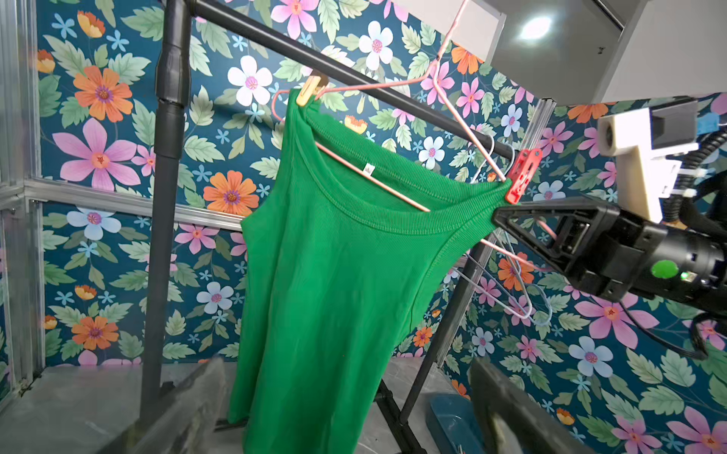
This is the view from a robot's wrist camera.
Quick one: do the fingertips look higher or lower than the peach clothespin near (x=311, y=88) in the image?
lower
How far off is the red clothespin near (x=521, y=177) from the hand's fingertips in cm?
25.3
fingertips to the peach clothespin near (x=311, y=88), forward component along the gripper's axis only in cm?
29.3
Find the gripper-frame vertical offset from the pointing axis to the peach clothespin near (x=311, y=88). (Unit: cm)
9.2 up
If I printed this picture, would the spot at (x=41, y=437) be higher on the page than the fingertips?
no
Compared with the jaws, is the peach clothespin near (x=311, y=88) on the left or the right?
left
